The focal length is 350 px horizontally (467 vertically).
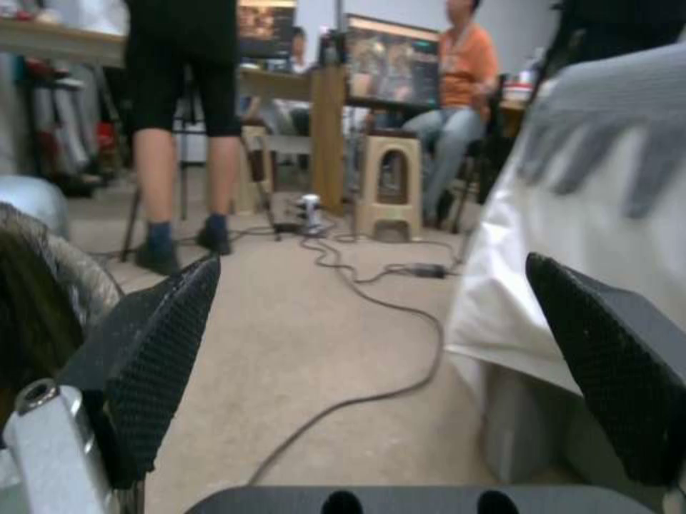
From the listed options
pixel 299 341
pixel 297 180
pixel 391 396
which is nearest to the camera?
pixel 391 396

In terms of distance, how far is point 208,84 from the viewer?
1253 mm

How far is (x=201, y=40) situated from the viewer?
116.5 centimetres

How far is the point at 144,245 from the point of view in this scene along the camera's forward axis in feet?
3.955

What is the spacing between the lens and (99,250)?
1300mm

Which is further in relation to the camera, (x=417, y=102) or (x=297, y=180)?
(x=297, y=180)

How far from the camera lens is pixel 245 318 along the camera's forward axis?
991 mm

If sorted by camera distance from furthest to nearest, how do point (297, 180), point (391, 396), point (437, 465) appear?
point (297, 180) → point (391, 396) → point (437, 465)

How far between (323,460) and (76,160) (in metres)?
1.955

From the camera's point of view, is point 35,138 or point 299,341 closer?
point 299,341

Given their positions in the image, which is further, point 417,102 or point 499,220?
point 417,102

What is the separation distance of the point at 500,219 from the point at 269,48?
2028 millimetres

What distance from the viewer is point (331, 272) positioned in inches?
51.88

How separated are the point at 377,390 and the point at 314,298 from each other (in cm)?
42.0

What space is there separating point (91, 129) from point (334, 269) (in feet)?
5.994

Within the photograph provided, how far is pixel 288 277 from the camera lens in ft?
4.119

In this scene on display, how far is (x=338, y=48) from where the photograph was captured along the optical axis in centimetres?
192.4

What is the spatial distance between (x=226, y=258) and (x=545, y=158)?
1172 millimetres

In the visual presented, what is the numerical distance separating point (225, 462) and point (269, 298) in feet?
1.811

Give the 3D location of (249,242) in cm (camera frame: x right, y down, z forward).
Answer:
(-42.2, -5.1, 154.6)

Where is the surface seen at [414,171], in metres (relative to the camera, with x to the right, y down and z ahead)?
(0.331, -0.309, 1.671)

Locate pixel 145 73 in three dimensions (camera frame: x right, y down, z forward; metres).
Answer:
(-0.649, -0.449, 1.123)

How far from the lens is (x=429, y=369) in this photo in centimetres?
82.2
